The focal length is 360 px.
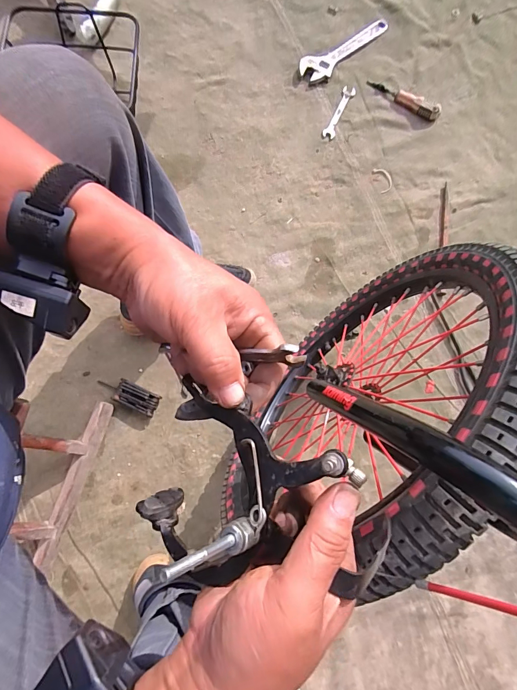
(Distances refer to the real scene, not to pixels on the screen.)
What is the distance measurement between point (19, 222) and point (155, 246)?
0.268ft

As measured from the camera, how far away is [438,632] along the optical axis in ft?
2.185

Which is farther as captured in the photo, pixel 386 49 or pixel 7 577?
pixel 386 49

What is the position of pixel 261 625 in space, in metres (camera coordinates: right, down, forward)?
(0.001, 0.128, 0.166)

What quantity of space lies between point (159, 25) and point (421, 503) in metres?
1.122

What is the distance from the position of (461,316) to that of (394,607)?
0.581 metres

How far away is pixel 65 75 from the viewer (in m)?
0.279

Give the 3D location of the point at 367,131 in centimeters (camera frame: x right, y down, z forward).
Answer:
(24.8, -48.5, 83.1)

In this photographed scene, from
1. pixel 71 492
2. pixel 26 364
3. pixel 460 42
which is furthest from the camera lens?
pixel 460 42

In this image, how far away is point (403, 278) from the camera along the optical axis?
0.562m

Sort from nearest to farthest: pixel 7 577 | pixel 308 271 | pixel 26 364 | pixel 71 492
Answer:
pixel 7 577, pixel 26 364, pixel 71 492, pixel 308 271

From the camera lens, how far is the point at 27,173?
0.227 m

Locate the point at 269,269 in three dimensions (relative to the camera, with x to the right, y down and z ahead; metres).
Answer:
(0.024, -0.161, 0.779)

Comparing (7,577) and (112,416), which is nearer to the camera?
(7,577)

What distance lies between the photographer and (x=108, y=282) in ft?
0.838

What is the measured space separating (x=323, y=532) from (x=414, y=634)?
2.316 feet

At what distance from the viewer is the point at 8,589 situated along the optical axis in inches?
12.35

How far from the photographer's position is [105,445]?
0.692 meters

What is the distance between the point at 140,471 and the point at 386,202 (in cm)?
76.4

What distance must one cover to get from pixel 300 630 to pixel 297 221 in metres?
0.752

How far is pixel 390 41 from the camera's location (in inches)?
33.59

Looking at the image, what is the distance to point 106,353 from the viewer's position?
2.392ft
